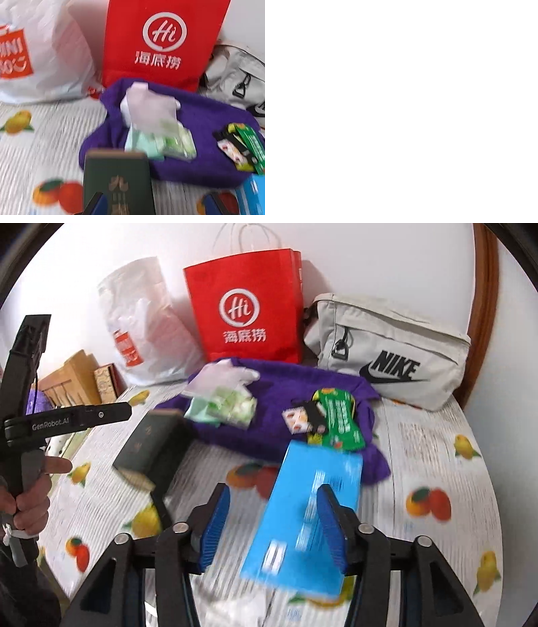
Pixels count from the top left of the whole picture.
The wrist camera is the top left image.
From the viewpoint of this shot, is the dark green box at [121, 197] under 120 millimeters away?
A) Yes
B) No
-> B) No
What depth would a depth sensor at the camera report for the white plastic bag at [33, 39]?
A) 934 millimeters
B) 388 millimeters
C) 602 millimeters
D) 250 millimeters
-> D) 250 millimeters
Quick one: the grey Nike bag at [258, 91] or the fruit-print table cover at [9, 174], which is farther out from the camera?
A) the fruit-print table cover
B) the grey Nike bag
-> B) the grey Nike bag
